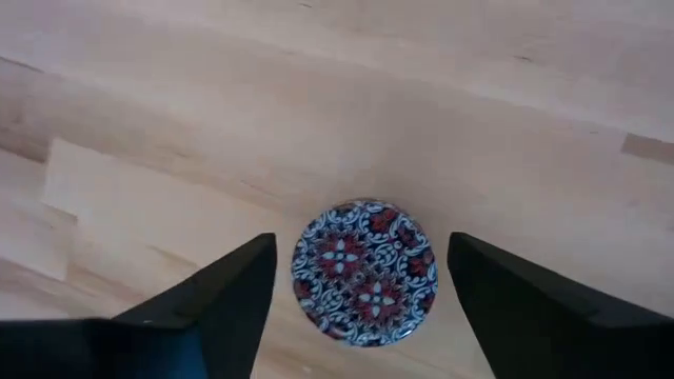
Question: How about the small round tin, does it exceed 9 cm across?
Answer: No

